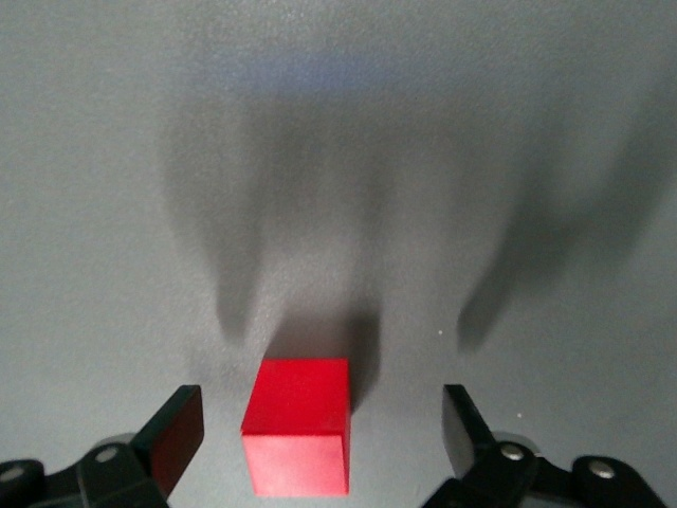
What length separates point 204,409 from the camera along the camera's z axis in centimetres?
18.1

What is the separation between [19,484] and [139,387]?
85mm

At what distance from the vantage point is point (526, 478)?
9.4 cm

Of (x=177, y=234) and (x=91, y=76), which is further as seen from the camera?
(x=177, y=234)

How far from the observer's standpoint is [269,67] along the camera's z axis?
11.7 centimetres

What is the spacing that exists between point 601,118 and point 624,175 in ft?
0.067

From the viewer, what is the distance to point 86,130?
127 mm

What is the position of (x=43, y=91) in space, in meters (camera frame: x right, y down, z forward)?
(-0.090, -0.050, 0.123)

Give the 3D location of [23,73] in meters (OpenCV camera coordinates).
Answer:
(-0.094, -0.054, 0.121)

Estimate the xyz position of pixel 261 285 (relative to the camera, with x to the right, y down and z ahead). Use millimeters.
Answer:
(-29, 11, 150)

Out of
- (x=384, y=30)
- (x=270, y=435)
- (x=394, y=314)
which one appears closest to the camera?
(x=384, y=30)

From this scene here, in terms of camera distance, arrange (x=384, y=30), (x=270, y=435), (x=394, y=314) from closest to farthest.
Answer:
(x=384, y=30) < (x=270, y=435) < (x=394, y=314)

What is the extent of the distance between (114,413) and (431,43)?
0.197 m

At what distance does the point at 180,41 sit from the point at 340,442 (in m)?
0.131

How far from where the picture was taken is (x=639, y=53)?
0.364ft

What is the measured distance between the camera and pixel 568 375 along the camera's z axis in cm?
16.3

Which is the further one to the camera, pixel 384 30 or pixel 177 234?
pixel 177 234

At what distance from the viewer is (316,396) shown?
0.147 meters

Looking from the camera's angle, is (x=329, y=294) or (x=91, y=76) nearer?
(x=91, y=76)

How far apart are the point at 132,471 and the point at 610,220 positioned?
156 mm

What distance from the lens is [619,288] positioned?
14.4 centimetres

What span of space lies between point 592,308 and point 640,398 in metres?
0.053

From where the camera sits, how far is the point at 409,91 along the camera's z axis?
118 mm
